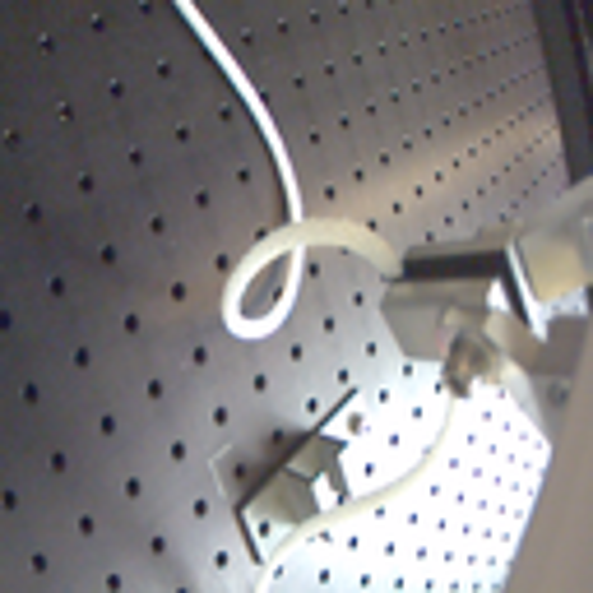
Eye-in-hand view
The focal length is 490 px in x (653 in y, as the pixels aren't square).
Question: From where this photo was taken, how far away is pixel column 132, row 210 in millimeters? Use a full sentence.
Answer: The depth of pixel column 132, row 210 is 201 mm.

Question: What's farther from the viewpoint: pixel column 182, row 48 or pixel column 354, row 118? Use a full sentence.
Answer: Comparing pixel column 354, row 118 and pixel column 182, row 48, the more distant object is pixel column 354, row 118.

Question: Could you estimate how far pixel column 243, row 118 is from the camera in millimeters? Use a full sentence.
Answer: Seen from the camera, pixel column 243, row 118 lies at a depth of 234 mm.

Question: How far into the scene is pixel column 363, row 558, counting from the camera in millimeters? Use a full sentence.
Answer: Pixel column 363, row 558 sits 284 mm from the camera.

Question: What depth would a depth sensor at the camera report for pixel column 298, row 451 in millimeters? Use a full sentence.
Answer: The depth at pixel column 298, row 451 is 251 mm.

